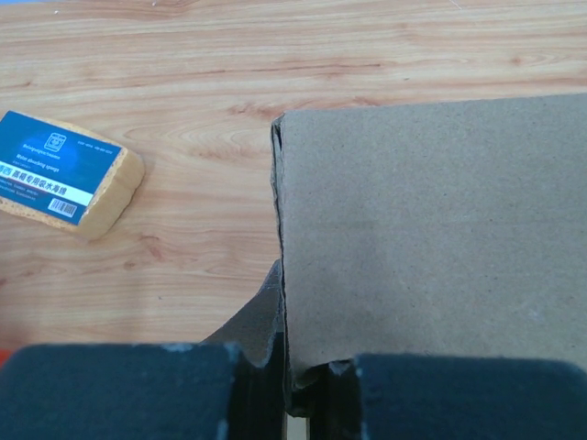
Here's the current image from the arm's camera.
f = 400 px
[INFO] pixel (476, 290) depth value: 8.1 cm
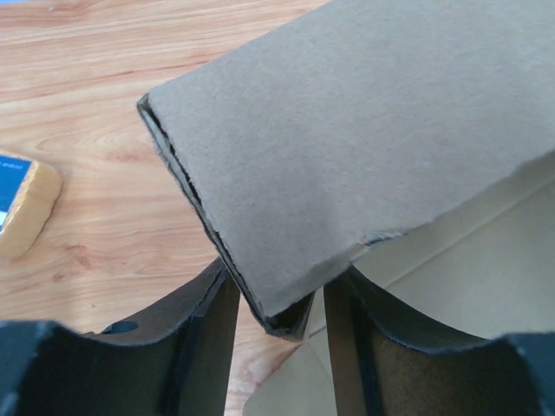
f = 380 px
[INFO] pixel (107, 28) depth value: 32.2 cm
